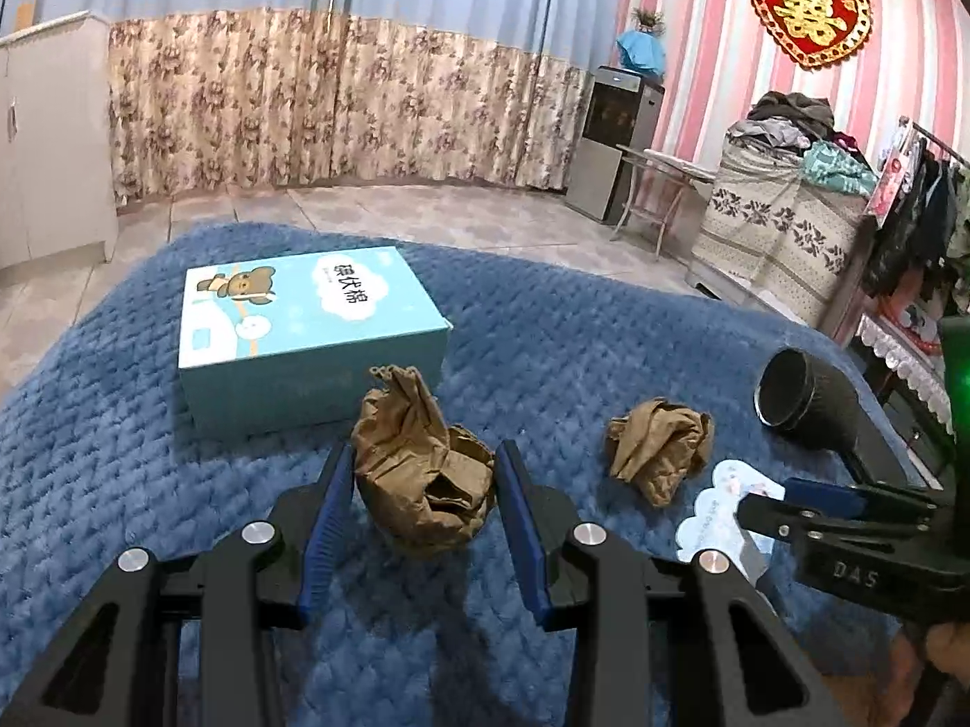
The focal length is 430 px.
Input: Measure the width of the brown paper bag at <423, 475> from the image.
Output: 3.2 centimetres
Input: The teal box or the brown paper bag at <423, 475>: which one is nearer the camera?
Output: The brown paper bag
